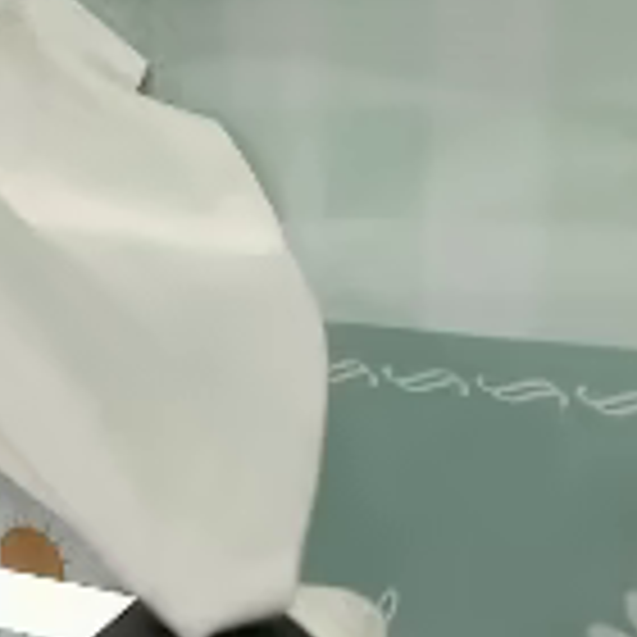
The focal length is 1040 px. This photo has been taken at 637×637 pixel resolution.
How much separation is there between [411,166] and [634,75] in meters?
0.08

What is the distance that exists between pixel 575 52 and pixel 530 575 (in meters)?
0.20

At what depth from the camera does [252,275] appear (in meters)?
0.42

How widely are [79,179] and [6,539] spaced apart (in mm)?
195

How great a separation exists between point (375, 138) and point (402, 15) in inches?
1.73

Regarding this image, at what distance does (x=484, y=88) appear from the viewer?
38.5 cm

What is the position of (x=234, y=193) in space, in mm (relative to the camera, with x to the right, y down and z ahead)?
(-34, -50, 421)

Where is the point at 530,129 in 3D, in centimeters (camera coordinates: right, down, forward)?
(7.3, -6.6, 38.3)

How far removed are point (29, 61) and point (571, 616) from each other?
0.31m

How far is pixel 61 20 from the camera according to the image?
0.43 meters

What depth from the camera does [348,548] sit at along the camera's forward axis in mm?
444

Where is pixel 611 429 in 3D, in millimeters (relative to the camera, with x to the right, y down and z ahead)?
(106, 41, 394)

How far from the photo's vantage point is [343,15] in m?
0.40

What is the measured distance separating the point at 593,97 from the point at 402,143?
67mm

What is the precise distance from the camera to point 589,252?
1.262 ft

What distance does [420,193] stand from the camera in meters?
0.40

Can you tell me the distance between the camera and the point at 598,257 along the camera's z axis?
384mm

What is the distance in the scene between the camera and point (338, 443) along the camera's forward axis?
1.424ft
